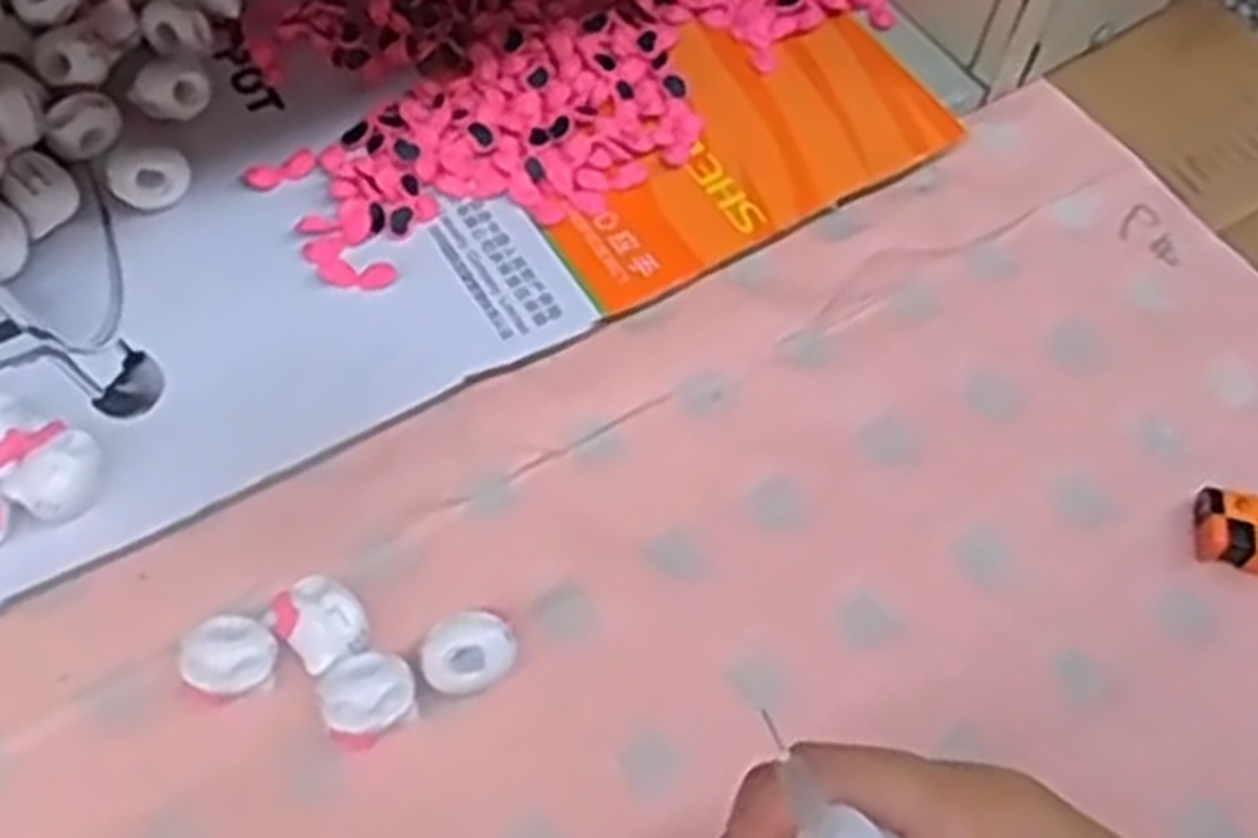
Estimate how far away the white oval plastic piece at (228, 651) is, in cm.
36.7
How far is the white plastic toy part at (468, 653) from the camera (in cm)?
37.6
